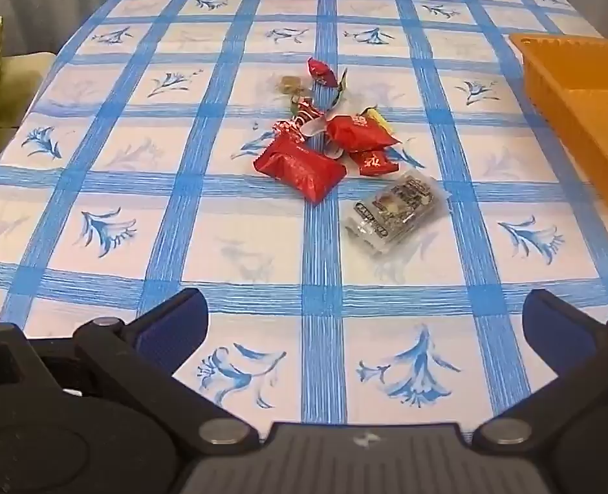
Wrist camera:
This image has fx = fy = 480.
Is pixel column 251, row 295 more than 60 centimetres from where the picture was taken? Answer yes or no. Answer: no
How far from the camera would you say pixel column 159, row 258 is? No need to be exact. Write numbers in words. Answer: thirty-six centimetres
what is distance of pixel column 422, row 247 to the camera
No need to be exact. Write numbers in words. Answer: thirty-six centimetres
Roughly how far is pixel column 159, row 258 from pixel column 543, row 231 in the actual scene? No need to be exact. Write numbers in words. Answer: thirty-one centimetres
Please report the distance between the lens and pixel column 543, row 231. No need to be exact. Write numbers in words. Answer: thirty-seven centimetres
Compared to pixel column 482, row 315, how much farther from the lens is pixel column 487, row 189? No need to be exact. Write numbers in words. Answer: eight centimetres
